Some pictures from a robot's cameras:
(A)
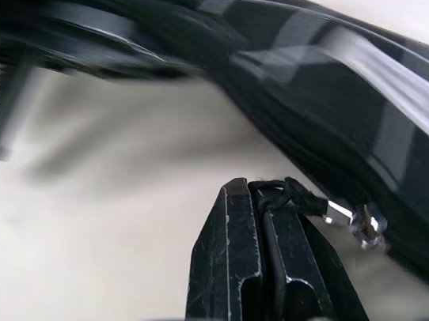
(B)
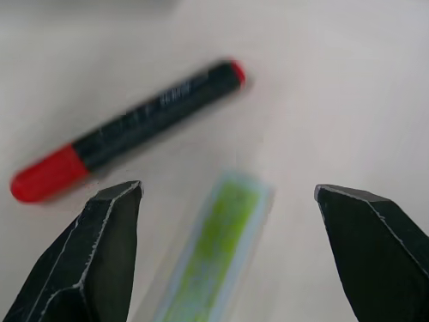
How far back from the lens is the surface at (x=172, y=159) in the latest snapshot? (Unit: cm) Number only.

17.3

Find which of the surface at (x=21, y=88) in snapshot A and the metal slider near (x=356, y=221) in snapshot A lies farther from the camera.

surface at (x=21, y=88) in snapshot A

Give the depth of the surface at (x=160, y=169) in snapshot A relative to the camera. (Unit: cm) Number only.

12.8

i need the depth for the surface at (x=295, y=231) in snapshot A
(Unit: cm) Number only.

6.7

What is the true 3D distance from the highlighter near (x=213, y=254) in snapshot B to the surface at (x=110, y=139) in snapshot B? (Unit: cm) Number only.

7.4

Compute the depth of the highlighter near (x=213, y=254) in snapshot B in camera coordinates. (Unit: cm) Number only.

15.5

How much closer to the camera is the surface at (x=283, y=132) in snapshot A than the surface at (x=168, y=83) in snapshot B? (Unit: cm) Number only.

9.4

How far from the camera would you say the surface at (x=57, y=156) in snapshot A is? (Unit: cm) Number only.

13.8

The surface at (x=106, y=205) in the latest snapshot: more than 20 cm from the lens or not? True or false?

false

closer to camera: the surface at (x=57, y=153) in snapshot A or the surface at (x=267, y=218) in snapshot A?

surface at (x=267, y=218) in snapshot A

